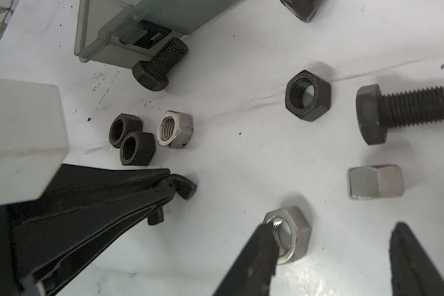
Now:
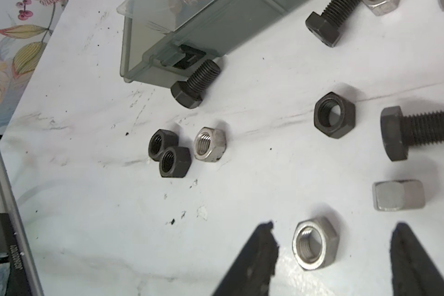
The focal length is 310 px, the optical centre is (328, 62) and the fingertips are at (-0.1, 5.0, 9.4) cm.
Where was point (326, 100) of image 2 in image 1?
[299, 79]
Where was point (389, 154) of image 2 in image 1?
[366, 138]
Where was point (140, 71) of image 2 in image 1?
[97, 49]
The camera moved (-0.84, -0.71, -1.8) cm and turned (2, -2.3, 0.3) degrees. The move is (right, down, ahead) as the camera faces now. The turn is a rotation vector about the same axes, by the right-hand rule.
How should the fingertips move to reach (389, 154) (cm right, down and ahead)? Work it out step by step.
Match in image 1: (366, 138)
Lens distortion: small
With the camera's turn undone = (366, 138) rotated by (-2, 2.3, -0.3) degrees = (380, 150)
Shift in x = 380 − 389 = -9 px, too small to triangulate
Depth by eye ≈ 15.8 cm
Right of the camera ≈ 3.2 cm
Down from the camera ≈ 4.4 cm
Offset = (right, down, depth) − fingertips = (3.2, 4.4, 15.8) − (-0.1, 5.0, 9.4) = (3.3, -0.6, 6.4) cm
Between the fingers? no
